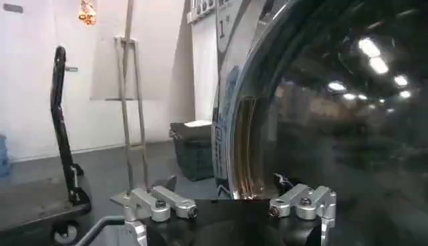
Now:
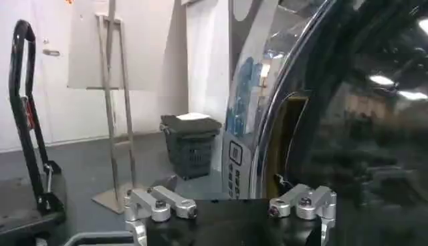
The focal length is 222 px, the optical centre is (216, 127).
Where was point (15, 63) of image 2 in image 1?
[55, 80]
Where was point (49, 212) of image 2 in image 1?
[78, 203]
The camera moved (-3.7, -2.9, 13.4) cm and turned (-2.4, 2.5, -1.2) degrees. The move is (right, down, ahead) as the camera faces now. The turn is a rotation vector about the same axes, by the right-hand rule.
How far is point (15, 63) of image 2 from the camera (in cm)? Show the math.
Same point in image 1: (55, 80)
Lens distortion: small
With the camera's turn undone = (55, 80) rotated by (2.4, -2.5, 1.2) degrees = (39, 65)
Shift in x = 39 - 15 = 24 px
Pixels from centre = 39 - 216 = -177 px
Depth = (focal length × move right - pixels from centre × move ahead) / shift = (222 × (-3.7) - (-177) × 13.4) / 24 = (-821.4 - (-2371.8)) / 24 = 1550.4 / 24 = 64.6 cm
